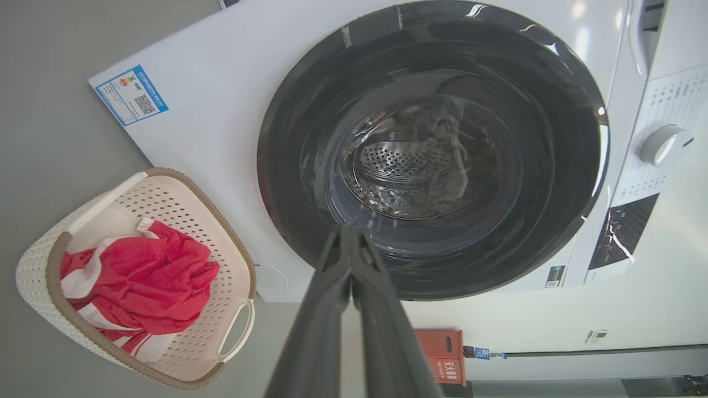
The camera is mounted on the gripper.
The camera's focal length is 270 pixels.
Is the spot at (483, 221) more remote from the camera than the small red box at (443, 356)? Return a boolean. False
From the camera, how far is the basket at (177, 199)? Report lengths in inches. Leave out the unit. 17.8
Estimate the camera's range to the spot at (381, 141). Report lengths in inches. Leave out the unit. 17.4
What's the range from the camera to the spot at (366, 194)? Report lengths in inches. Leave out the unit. 19.9
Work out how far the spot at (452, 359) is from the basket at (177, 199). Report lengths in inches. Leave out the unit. 69.8
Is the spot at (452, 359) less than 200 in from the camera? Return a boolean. True
